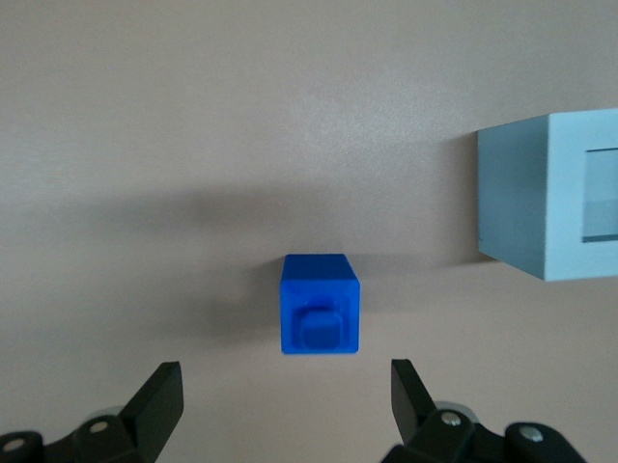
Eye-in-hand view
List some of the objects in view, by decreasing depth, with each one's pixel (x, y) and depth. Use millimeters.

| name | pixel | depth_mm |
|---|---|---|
| blue plastic block | [320, 294] | 212 |
| blue plastic block | [548, 184] | 195 |

